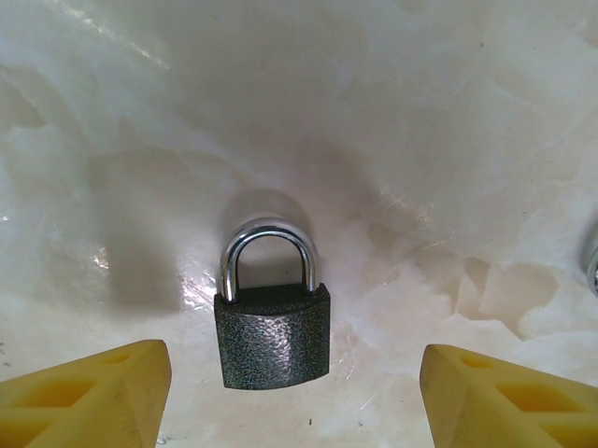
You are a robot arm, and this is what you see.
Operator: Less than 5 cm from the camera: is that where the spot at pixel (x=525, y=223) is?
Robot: No.
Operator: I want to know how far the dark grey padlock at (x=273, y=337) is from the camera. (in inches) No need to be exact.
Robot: Roughly 4 in.
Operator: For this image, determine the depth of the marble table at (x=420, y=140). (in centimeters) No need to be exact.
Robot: The camera is 10 cm from the marble table at (x=420, y=140).
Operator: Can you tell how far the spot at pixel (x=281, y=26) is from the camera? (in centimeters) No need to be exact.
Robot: That's 8 cm.
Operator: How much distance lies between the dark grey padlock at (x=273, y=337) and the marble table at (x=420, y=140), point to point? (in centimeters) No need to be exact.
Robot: The distance is about 7 cm.
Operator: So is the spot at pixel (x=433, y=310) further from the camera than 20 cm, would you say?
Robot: No.
